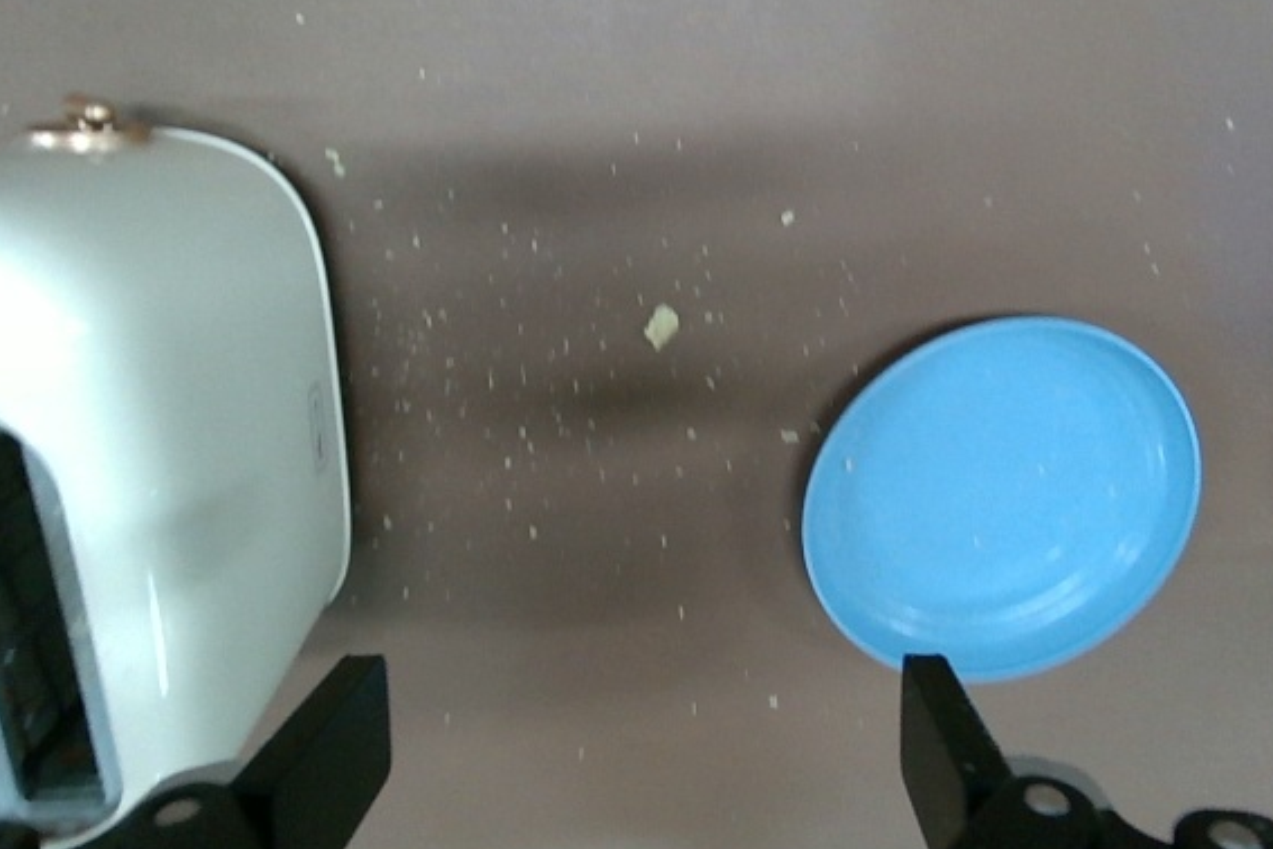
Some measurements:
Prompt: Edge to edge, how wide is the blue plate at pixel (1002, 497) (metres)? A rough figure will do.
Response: Something like 0.20 m.

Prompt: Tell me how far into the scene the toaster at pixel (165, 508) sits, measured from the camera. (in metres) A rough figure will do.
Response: The toaster at pixel (165, 508) sits about 0.25 m away.

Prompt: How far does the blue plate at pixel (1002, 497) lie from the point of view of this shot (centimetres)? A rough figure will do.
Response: That's 44 cm.

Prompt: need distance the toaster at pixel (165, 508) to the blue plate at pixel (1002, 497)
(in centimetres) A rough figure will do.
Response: Just about 36 cm.

